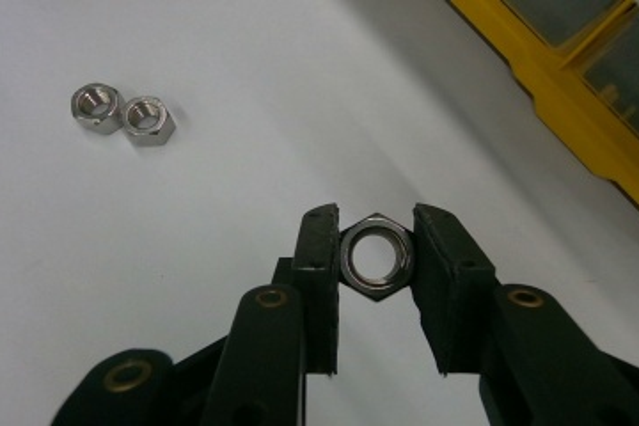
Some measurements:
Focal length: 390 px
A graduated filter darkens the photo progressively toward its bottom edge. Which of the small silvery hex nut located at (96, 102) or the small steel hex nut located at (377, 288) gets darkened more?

the small steel hex nut

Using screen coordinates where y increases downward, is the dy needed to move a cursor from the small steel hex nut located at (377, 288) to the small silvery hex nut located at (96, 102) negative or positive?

negative

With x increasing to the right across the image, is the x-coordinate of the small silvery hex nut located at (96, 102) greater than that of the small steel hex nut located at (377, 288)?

no

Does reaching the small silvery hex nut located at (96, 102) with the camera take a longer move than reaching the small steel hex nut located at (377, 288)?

yes

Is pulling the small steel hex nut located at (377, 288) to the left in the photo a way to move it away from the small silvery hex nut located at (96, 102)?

no

